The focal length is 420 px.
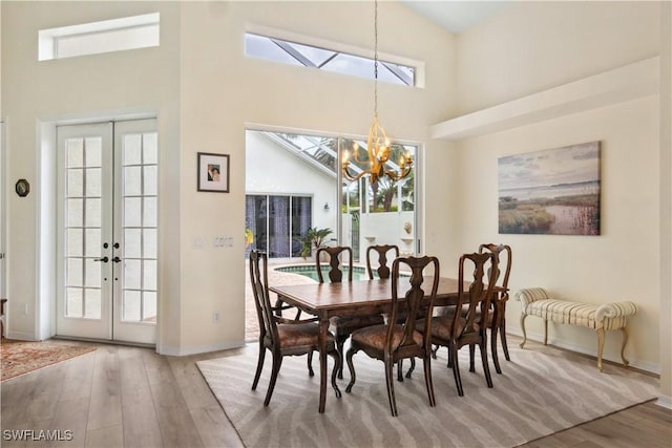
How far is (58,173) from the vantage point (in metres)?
4.75

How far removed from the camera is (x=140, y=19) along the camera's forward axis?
4.41 metres

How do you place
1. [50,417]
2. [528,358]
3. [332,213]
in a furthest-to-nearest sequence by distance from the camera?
[332,213] > [528,358] > [50,417]

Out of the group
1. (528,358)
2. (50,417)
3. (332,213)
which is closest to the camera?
(50,417)

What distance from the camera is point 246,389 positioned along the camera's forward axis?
10.8ft

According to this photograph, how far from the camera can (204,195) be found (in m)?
4.32

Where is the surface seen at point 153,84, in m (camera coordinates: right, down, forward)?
(-1.85, -1.42, 4.28)

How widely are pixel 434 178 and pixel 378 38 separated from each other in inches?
76.8

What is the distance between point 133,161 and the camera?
15.0ft

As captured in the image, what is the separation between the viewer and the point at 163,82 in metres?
4.25

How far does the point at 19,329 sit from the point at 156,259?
1816mm

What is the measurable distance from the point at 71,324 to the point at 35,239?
3.33ft

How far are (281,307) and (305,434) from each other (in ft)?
3.88

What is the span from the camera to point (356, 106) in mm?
5164

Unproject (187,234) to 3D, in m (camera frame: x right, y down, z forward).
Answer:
(-1.49, 0.11, 4.22)

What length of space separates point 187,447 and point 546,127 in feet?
14.9

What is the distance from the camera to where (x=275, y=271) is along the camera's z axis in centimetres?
653

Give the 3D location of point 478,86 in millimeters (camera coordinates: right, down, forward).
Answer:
(1872, -1810, 5539)

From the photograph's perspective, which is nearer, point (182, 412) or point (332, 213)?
point (182, 412)

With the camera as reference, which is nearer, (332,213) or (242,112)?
(242,112)

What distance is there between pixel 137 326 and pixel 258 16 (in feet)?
11.9

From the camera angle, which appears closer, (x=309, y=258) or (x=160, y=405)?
(x=160, y=405)

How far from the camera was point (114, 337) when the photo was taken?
15.0 ft
